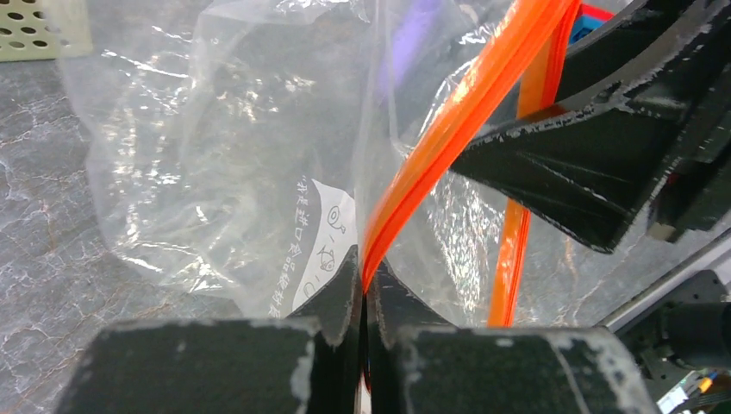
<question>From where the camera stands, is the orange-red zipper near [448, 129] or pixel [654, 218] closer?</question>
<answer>orange-red zipper near [448, 129]</answer>
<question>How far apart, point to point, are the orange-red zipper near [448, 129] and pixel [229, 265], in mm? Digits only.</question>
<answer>254</answer>
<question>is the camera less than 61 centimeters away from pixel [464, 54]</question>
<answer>Yes</answer>
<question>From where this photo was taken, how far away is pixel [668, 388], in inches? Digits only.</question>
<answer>14.7</answer>
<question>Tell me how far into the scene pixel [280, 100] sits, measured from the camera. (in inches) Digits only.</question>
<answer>14.0</answer>
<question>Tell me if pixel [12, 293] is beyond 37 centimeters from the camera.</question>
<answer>No</answer>
